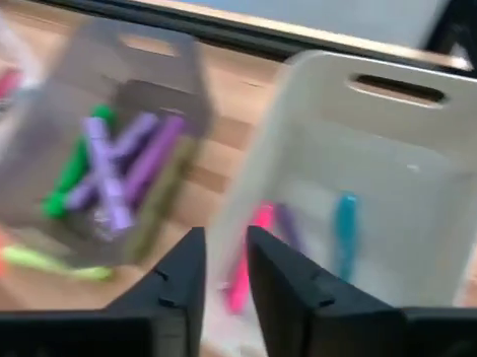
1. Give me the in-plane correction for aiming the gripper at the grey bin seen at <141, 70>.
left by 7.0 cm, then up by 4.6 cm
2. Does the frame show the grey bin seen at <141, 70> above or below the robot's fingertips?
above
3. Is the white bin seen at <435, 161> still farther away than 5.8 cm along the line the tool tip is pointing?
yes
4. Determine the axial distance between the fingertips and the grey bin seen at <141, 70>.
26.0 cm
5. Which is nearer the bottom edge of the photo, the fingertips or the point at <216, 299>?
the point at <216, 299>
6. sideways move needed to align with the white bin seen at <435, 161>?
right by 16.5 cm
